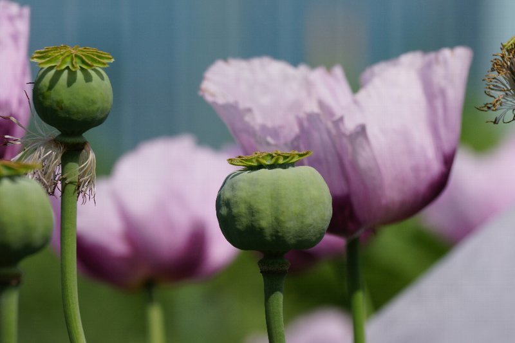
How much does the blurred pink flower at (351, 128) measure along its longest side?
0.107 meters.

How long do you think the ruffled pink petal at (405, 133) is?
0.079 meters.

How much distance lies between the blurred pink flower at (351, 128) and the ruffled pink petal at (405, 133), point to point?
0.025 meters.

